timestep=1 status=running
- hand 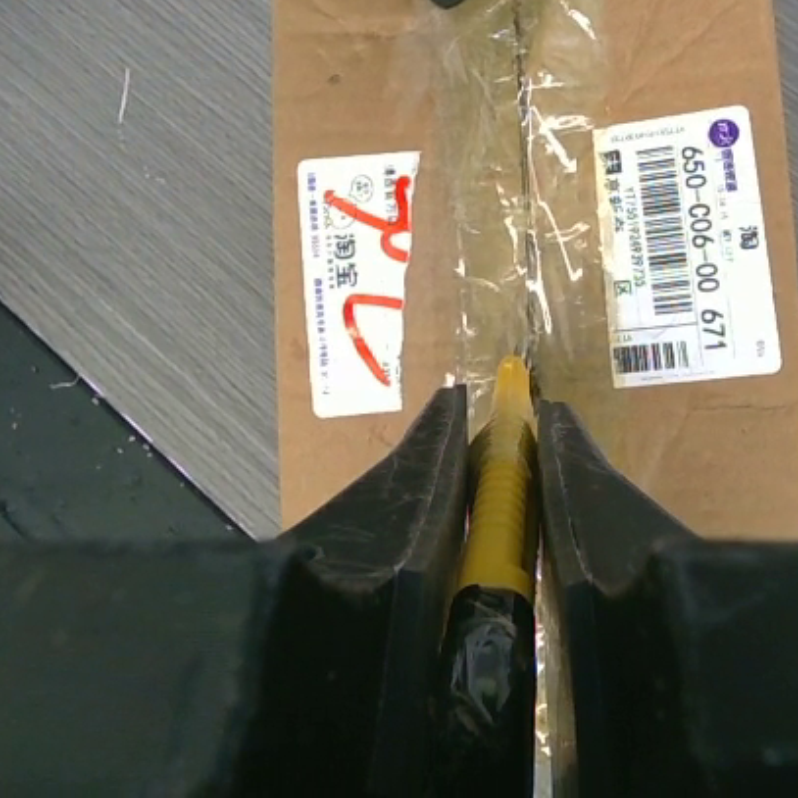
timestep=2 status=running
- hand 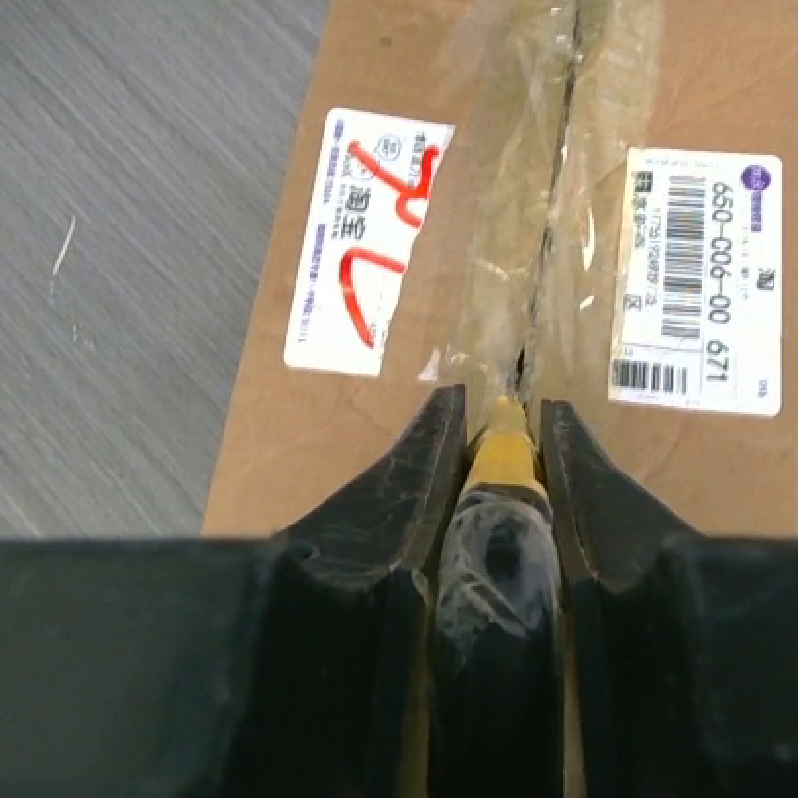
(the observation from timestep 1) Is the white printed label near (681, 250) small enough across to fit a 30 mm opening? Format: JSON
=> {"value": false}
